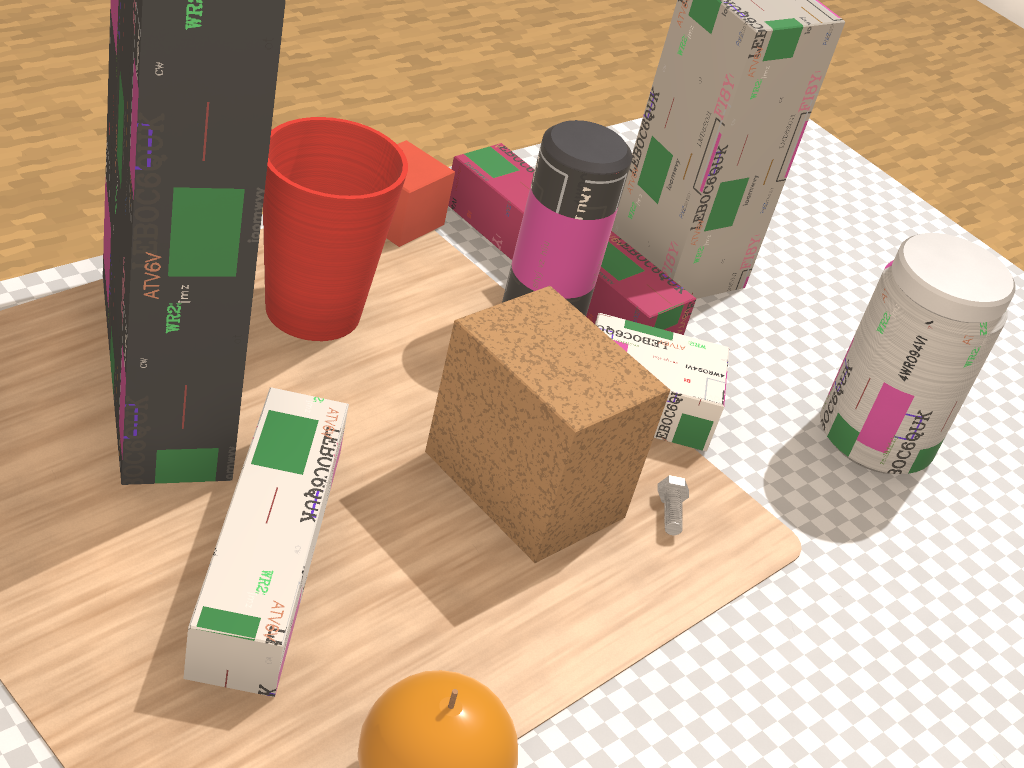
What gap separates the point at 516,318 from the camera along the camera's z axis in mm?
776

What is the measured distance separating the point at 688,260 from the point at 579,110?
1931 mm

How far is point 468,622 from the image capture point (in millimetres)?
740

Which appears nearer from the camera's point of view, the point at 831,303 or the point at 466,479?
the point at 466,479

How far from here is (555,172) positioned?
0.843 m

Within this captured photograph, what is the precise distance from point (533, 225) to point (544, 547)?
0.203 m

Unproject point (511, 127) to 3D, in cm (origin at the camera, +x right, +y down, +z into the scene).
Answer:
(-0.1, -47.2, 274.1)

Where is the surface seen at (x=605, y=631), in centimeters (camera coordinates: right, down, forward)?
(4.7, 12.5, 75.4)

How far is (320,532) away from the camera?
766mm

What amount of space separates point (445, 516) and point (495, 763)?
19.8cm

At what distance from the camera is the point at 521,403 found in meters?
0.744

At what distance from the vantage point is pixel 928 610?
81.4cm

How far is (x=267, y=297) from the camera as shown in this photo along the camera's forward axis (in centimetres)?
87.9

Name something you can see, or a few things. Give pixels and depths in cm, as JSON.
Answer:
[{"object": "cup", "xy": [323, 228], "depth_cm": 81.6}, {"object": "bolt", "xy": [673, 501], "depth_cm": 82.0}]

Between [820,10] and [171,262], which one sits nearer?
[171,262]

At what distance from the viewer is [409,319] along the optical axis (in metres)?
0.914

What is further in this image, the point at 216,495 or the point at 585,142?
the point at 585,142

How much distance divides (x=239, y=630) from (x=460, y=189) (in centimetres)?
42.6
